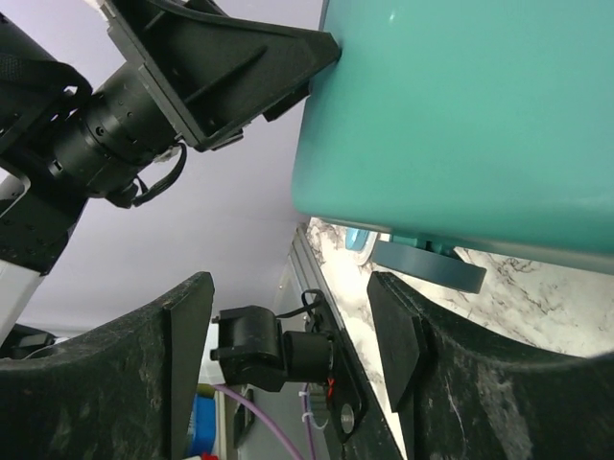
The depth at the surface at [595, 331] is 19.7 centimeters.
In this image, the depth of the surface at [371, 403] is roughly 38.8 centimeters.
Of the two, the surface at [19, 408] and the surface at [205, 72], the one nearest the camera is the surface at [19, 408].
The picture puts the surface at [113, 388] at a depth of 7.0 centimeters.
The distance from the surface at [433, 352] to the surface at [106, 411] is 6.4 centimeters.
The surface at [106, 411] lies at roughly 6.7 centimeters from the camera.
